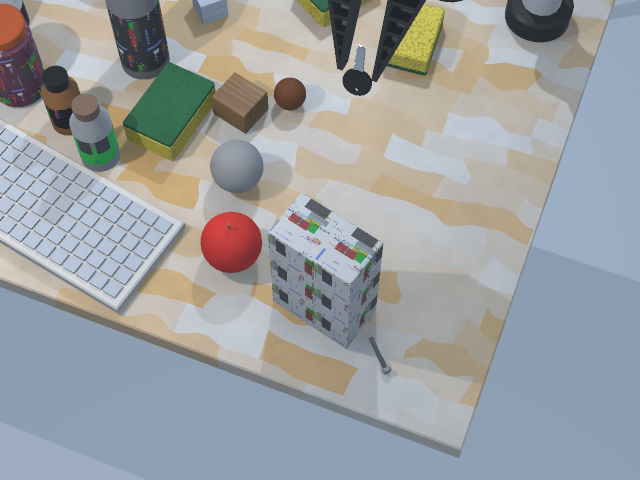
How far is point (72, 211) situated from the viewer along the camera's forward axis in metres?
1.285

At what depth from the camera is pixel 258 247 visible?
1.237m

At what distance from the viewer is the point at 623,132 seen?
2.144 metres

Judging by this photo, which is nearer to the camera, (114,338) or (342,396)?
(342,396)

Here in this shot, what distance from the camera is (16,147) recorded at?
1326 mm

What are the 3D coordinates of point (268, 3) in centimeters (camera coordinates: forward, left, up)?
(145.2, 6.7, 30.9)

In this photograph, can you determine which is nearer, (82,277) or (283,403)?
(82,277)

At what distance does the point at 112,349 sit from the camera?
1.929 meters

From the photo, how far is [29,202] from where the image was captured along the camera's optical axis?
129.0cm

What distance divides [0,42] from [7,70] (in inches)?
1.79

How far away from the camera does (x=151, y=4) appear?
128.8cm

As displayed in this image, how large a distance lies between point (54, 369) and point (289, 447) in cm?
42.8

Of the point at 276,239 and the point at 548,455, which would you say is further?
the point at 548,455

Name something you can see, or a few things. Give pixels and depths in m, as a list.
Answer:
- ball [236,166]: 1.267 m
- block [240,102]: 1.333 m

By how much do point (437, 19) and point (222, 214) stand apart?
1.289 feet

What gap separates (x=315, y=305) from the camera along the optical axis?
1.179 metres

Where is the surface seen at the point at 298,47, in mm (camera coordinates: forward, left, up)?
(1419, 27, 245)

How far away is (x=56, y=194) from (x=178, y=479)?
0.693 m
